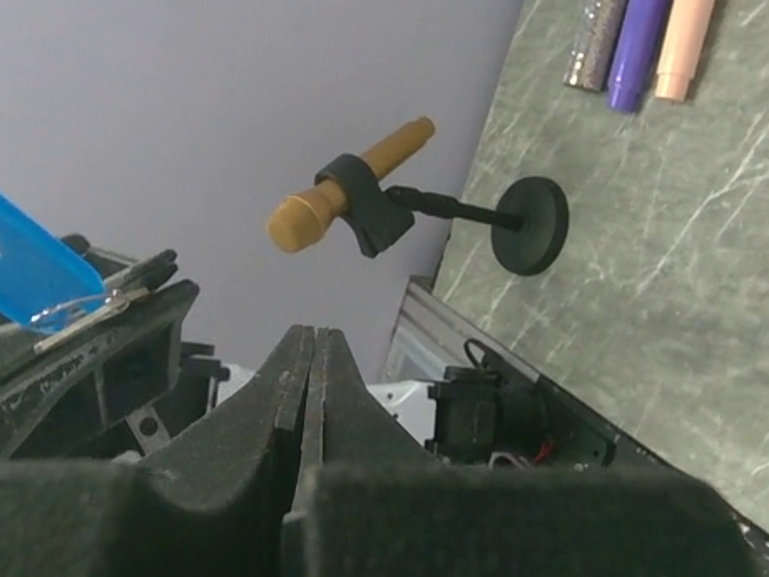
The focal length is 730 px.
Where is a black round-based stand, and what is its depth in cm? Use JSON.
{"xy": [529, 245], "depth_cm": 78.3}
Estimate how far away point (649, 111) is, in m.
0.69
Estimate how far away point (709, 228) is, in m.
0.61
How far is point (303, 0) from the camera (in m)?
0.82
